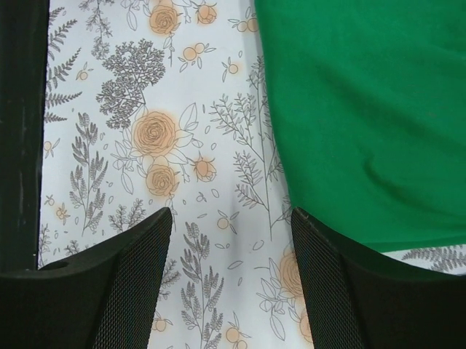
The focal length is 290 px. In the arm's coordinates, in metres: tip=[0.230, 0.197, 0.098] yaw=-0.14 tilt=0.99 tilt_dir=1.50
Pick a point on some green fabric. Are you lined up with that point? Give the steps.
Green fabric: pixel (366, 74)
Spot straight below the gripper: (243, 213)
Gap right in the image ≈ 0.094 m
Gap up in the image ≈ 0.101 m
Image right, in the arm's axes = (cos(yaw), sin(yaw)) = (cos(-0.14), sin(-0.14)) = (0.990, -0.140)
Image up, in the arm's axes = (-sin(yaw), cos(yaw)) = (0.140, 0.990)
Move = gap right × image right + gap up × image up = 0.094 × (0.990, -0.140) + 0.101 × (0.140, 0.990) = (0.107, 0.087) m
Target = tip + move = (0.230, 0.197) + (0.107, 0.087) = (0.337, 0.284) m
Length of the move = √(0.107² + 0.087²) = 0.138 m
Lined up (within 0.02 m)? 0.138 ≥ 0.02, so no
